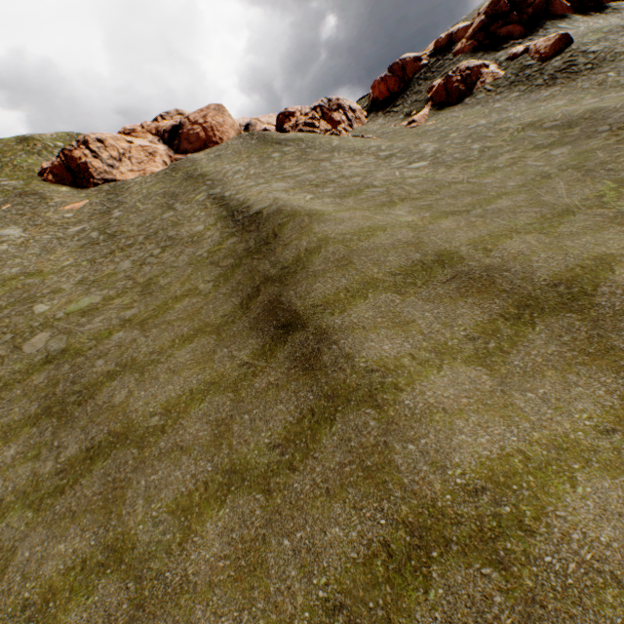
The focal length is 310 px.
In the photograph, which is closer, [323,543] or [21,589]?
[323,543]

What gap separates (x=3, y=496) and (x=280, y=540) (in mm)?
9040

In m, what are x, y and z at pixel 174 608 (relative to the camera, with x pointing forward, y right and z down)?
(5.77, -2.55, 5.49)

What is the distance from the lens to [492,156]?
19.5 m

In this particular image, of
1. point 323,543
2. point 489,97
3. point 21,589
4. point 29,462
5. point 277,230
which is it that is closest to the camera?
point 323,543

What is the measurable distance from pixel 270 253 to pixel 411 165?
14.7m

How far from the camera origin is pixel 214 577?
5.93m

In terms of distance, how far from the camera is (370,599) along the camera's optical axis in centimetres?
494

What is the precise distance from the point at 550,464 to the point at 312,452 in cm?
453

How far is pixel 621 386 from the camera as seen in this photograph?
673 cm

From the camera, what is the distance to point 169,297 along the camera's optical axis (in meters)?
15.0

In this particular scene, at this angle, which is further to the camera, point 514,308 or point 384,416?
point 514,308

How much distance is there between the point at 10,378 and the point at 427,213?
1983 cm

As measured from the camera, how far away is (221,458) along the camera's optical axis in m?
7.78

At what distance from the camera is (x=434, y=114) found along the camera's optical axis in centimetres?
3331

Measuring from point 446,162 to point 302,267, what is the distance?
50.4 ft

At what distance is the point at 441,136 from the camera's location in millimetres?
26594

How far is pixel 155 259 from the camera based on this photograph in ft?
61.3

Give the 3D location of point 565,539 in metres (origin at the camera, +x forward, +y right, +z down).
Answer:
(4.66, 3.78, 3.40)

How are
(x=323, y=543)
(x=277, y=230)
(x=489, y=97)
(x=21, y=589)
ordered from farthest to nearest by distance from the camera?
(x=489, y=97)
(x=277, y=230)
(x=21, y=589)
(x=323, y=543)

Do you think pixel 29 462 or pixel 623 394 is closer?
pixel 623 394

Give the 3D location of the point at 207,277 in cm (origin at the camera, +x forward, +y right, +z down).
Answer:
(1534, -515, -170)

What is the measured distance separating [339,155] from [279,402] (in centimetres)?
2477
